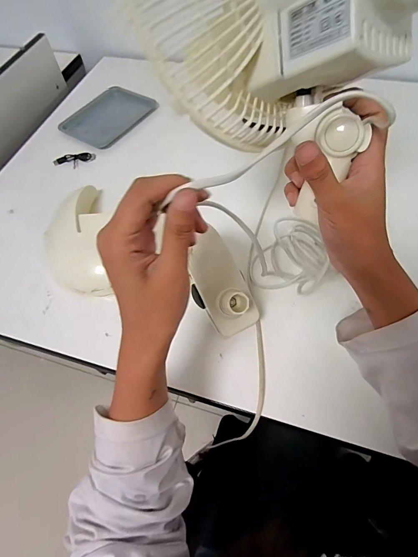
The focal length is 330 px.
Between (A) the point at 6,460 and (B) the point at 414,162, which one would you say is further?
(A) the point at 6,460

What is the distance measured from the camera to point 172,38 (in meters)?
0.207

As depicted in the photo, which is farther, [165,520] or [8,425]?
[8,425]

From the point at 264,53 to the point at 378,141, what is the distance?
98mm

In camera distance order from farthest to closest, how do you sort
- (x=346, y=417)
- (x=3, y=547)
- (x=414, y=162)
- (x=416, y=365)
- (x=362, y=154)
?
(x=3, y=547), (x=414, y=162), (x=346, y=417), (x=416, y=365), (x=362, y=154)

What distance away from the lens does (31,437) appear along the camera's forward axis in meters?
1.266

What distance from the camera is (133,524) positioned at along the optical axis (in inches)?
9.81

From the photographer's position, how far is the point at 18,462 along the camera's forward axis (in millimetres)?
1264

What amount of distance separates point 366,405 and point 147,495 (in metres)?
0.226

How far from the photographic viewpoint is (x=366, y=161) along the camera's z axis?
0.767 ft

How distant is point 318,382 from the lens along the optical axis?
1.209 feet

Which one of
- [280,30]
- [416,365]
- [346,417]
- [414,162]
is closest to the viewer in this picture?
[280,30]

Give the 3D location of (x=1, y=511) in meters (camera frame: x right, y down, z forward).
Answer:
(-0.749, 0.843, 1.193)

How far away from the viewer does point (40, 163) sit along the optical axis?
1.967ft

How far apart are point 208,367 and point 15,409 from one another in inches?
46.68

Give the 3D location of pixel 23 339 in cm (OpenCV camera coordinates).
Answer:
(-23.7, 7.7, 42.1)

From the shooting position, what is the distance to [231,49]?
210 mm

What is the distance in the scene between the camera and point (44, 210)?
54.1 centimetres

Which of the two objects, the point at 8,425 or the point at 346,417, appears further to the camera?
the point at 8,425

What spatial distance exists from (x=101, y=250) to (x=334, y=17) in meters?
0.184

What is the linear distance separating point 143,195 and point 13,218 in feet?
1.458

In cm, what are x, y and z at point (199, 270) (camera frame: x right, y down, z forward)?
(-1.1, -0.9, 37.7)

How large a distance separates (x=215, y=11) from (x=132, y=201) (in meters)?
0.126
